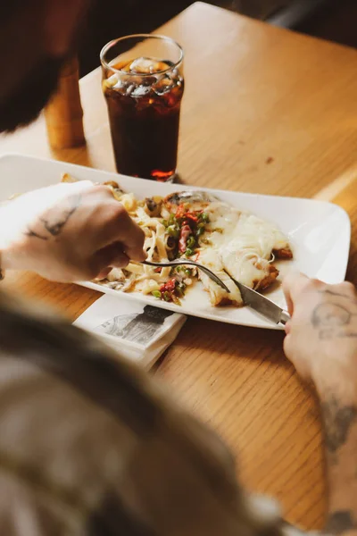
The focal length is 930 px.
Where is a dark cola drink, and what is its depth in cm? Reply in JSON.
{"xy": [145, 115], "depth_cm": 95.4}
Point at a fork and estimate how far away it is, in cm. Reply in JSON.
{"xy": [189, 263], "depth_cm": 88.8}
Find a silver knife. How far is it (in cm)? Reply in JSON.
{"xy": [262, 305], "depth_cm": 84.5}
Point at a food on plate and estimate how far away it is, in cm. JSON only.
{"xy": [198, 243], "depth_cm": 92.8}
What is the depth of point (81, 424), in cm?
46.1
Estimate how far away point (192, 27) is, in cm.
125.7
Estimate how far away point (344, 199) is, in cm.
99.2
